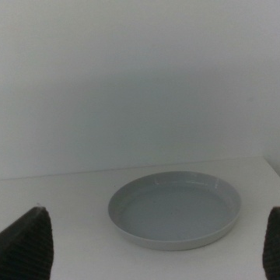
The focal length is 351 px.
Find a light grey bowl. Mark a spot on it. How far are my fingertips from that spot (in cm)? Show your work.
Where the fingertips would meet: at (156, 236), depth ≈ 11.9 cm
Light grey bowl: at (175, 208), depth ≈ 51.1 cm
Forward = object depth - fingertip depth = 51.1 - 11.9 = 39.2 cm
Right of the fingertips ≈ 5.2 cm
Down from the fingertips ≈ 6.4 cm
Total distance = √(forward² + right² + down²) = √(39.2² + 5.2² + 6.4²) = 40.1 cm
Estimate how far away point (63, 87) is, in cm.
60.6
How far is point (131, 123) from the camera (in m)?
0.628
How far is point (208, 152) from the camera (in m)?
0.647
